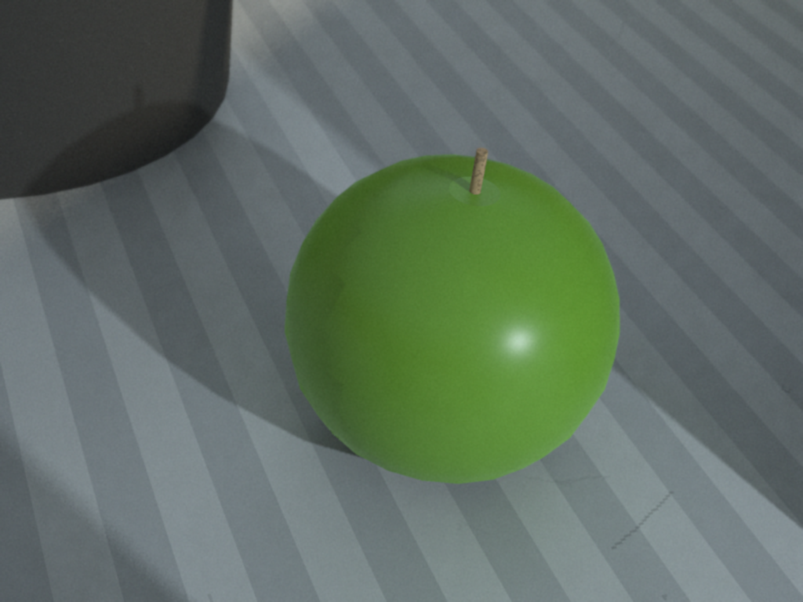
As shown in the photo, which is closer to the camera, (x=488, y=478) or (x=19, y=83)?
(x=488, y=478)

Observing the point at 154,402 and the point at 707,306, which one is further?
the point at 707,306

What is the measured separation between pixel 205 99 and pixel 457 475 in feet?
0.604

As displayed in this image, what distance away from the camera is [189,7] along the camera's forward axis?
0.342 metres

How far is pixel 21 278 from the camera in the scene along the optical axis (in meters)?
0.311

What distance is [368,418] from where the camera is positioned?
0.779 ft

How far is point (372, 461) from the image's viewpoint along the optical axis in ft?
0.833

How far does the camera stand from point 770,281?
350 mm

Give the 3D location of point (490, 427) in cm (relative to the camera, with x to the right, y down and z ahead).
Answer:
(1.8, 2.6, 23.3)

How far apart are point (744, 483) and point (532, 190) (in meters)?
0.098

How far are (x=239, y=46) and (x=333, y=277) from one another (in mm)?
218

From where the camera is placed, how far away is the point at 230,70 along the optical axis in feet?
1.357

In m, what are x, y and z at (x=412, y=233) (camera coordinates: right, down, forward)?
(0.002, -0.014, 0.232)

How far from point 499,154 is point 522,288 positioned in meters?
0.169

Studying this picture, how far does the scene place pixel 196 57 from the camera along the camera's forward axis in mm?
357

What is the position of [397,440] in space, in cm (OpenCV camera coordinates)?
(-0.1, 2.9, 23.8)

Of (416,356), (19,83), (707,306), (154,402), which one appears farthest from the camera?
(707,306)

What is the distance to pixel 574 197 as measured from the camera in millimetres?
374

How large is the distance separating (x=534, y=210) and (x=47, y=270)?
148 millimetres

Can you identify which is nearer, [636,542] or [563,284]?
[563,284]

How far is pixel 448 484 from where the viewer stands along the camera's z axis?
27.1 centimetres

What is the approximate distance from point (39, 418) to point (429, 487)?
96 mm

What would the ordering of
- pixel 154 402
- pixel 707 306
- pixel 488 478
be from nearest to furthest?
pixel 488 478 → pixel 154 402 → pixel 707 306
